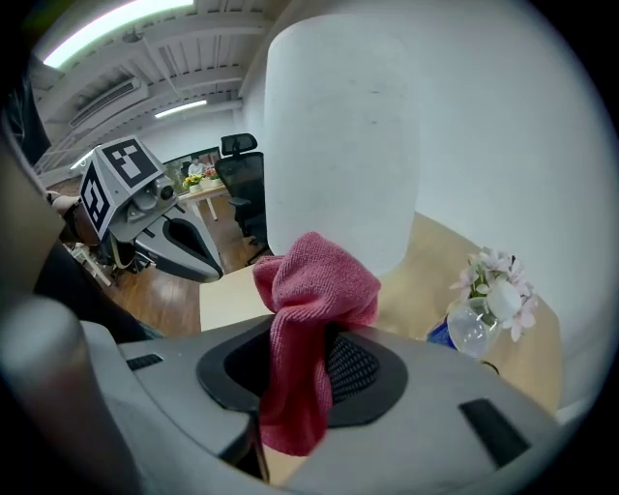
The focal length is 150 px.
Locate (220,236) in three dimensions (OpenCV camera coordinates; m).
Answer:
(-1.263, -0.141, 1.993)

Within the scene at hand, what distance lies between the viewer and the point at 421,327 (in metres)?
0.246

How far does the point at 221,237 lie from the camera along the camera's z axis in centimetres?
196.7

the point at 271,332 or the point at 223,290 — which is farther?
the point at 223,290

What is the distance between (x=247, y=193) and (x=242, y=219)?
266 mm

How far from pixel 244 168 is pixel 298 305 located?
4.728 ft

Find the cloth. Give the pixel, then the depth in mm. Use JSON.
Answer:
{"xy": [311, 291], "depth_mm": 89}

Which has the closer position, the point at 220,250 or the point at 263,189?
the point at 263,189

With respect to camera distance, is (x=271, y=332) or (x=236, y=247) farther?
(x=236, y=247)

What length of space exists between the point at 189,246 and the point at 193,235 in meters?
0.017

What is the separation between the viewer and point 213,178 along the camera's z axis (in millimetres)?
1200

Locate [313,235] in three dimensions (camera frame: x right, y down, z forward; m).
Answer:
(0.007, -0.008, 0.106)

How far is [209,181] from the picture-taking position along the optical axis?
122.4 cm

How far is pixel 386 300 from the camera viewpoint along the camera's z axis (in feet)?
1.028

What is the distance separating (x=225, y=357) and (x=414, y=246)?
599 mm

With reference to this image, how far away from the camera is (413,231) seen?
0.526 m

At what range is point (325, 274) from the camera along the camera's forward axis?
93 millimetres

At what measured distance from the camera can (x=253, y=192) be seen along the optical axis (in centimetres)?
132.0
